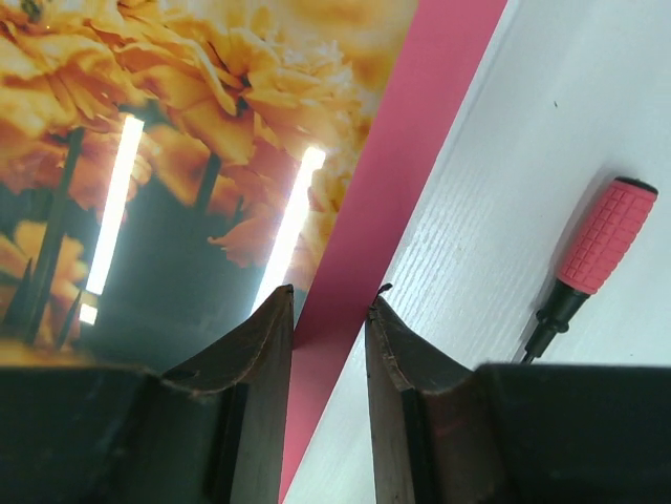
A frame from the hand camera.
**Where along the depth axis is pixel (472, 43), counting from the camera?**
10.7 cm

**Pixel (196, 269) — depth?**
21.2 cm

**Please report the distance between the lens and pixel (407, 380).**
7.2 cm

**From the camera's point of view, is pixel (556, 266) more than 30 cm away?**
no

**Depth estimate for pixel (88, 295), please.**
21.8 cm

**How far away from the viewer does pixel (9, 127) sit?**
19.7 cm

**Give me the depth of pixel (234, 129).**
19.4 cm

